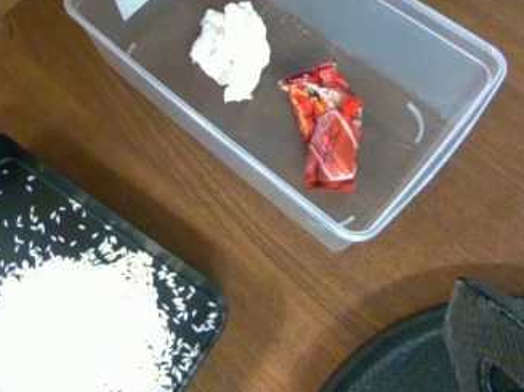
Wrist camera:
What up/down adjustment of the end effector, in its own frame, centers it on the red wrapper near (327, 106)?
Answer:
4.2 in down
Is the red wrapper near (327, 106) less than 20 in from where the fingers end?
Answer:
yes
